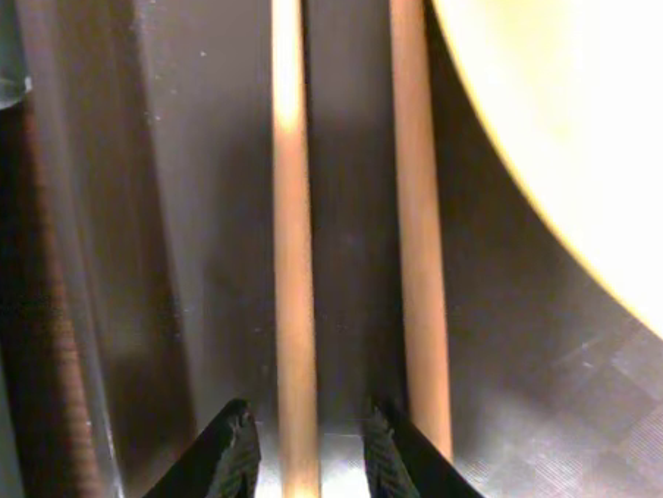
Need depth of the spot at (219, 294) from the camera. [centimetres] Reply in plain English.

The photo places the spot at (219, 294) at a depth of 9.3 cm.

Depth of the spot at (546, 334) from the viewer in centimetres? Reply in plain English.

Along the camera's viewing axis, the spot at (546, 334) is 9.0 cm out.

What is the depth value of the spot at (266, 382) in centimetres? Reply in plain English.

The distance from the camera to the spot at (266, 382) is 9.5 cm.

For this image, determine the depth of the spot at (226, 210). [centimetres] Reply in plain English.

In this image, the depth of the spot at (226, 210) is roughly 9.1 cm.

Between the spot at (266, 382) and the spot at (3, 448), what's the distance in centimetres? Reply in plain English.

The spot at (3, 448) lies at a distance from the spot at (266, 382) of about 5.8 cm.

